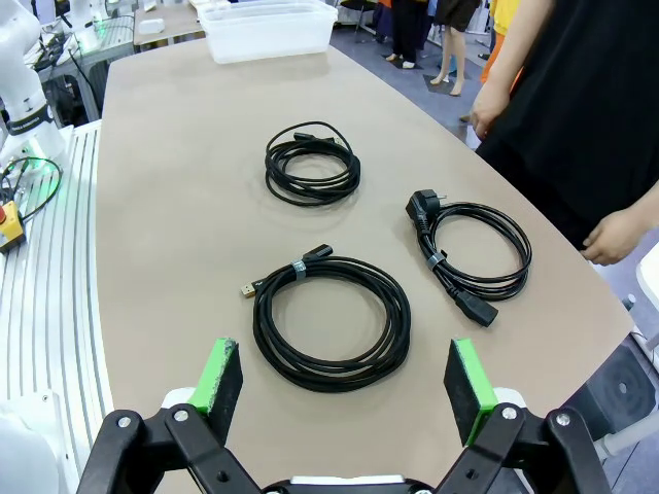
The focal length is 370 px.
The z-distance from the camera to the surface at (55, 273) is 55.0 centimeters.
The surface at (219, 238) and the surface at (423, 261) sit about 24.2 centimeters from each other.
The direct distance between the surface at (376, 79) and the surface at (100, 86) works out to 179.5 centimeters.
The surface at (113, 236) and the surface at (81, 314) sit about 19.0 centimeters from each other.
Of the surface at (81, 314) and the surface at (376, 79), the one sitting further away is the surface at (376, 79).
